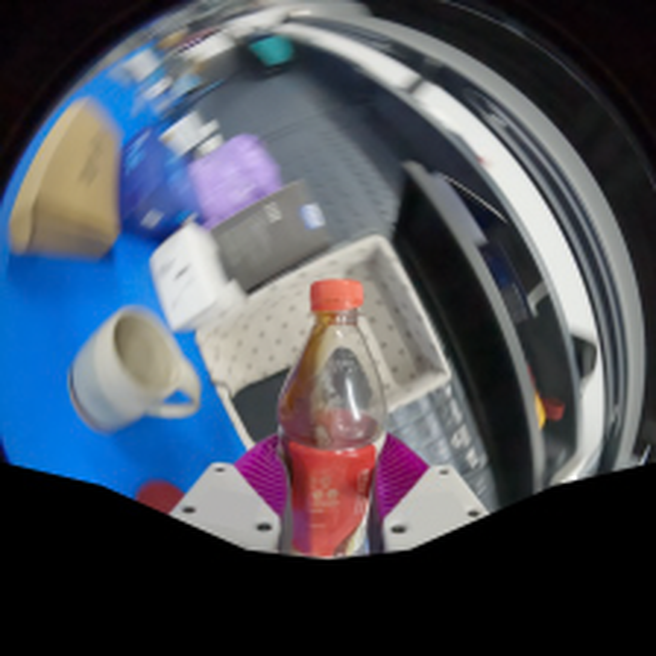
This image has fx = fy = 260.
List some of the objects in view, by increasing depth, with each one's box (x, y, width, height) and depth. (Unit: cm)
1. red round object: [310, 278, 53, 35]; 10.7 cm
2. red round object: [135, 480, 49, 32]; 16.6 cm
3. white box: [149, 223, 97, 108]; 33.2 cm
4. purple package: [190, 135, 91, 93]; 41.2 cm
5. black monitor: [392, 164, 153, 343]; 41.7 cm
6. dark gray box: [211, 182, 120, 111]; 42.2 cm

